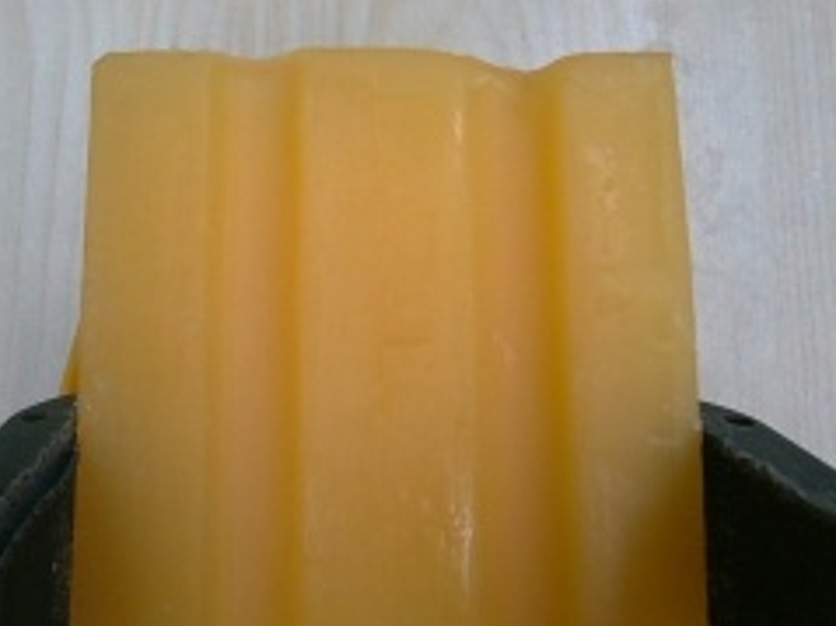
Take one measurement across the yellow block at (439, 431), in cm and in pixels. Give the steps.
Real size ≈ 6.6 cm
Edges: (82, 431), (697, 431)
Size in the image = 697 − 82 = 615 px
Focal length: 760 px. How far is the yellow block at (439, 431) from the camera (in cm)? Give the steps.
Distance = focal length × real size / size in the image = 760 × 6.6 / 615 = 8.2 cm
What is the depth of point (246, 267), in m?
0.083
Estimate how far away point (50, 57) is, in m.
0.184
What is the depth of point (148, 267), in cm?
8.3
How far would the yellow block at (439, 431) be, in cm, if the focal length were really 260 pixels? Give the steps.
Distance = focal length × real size / size in the image = 260 × 6.6 / 615 = 2.8 cm
